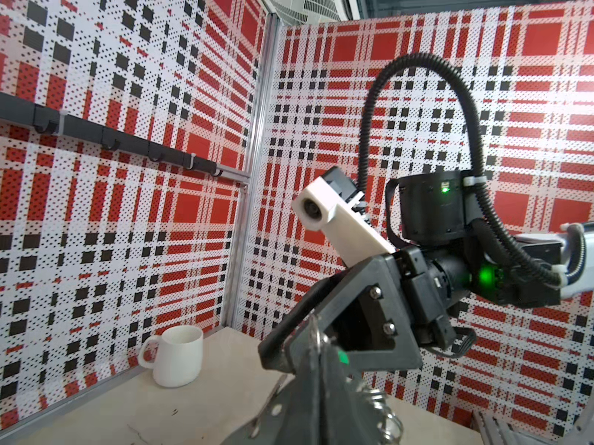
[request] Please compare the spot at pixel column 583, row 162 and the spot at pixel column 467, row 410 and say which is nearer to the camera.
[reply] the spot at pixel column 583, row 162
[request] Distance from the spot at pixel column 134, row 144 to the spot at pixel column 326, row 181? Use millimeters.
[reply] 443 mm
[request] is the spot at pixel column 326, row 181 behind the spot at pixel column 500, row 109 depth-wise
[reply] no
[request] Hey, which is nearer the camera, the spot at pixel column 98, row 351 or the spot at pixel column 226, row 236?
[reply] the spot at pixel column 98, row 351
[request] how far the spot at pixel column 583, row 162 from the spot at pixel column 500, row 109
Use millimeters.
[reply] 200 mm
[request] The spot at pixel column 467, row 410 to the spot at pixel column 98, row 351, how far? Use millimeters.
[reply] 860 mm
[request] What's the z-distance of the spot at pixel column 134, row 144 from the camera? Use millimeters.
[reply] 490 mm
